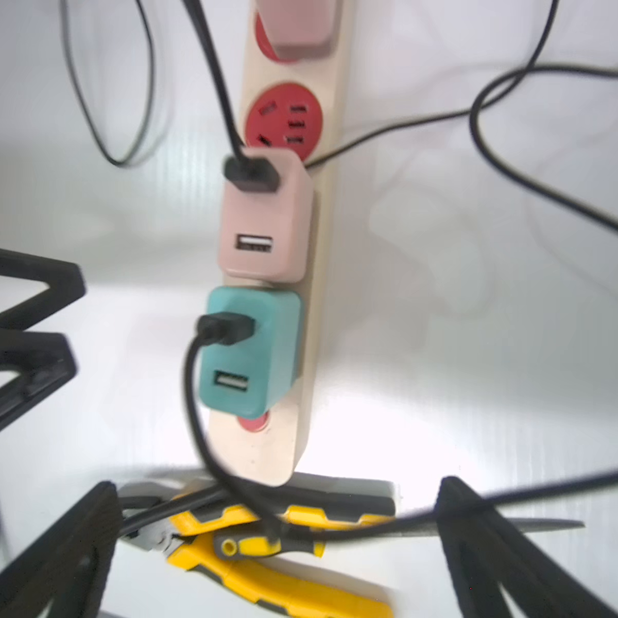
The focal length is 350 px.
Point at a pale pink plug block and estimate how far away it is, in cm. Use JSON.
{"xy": [298, 22], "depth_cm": 13.8}
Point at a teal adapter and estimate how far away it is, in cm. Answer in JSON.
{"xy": [250, 370], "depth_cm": 11.7}
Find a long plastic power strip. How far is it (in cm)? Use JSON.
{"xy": [260, 456], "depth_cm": 16.5}
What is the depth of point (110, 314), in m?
0.224
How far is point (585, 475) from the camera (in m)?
0.157
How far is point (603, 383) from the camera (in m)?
0.155
